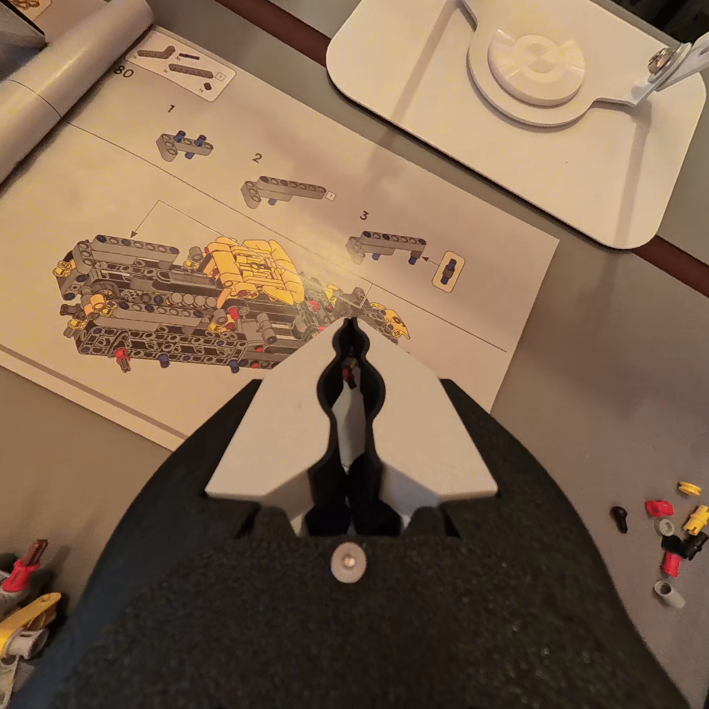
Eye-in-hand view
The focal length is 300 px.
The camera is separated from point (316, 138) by seventeen centimetres.
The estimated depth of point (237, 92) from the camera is seventeen centimetres.
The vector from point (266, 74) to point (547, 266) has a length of twenty centimetres.
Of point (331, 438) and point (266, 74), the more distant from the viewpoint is point (266, 74).
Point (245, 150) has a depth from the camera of sixteen centimetres.
